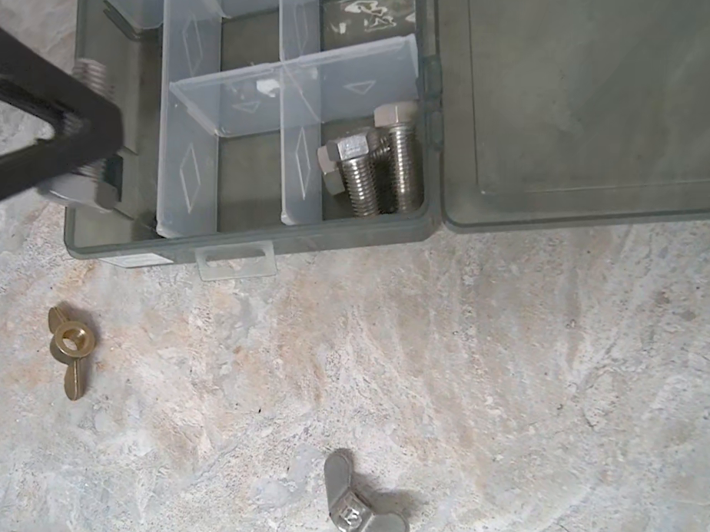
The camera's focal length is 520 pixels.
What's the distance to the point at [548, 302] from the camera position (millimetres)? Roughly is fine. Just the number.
259
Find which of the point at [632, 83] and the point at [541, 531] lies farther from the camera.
point at [632, 83]
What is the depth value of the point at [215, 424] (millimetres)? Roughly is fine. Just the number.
289
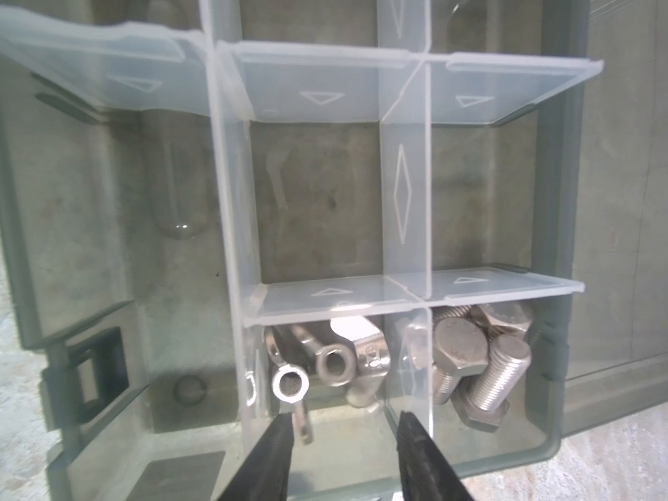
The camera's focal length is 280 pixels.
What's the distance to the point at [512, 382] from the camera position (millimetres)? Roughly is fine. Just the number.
114
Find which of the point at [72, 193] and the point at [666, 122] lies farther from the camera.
point at [666, 122]
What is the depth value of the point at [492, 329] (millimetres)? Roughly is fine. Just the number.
122
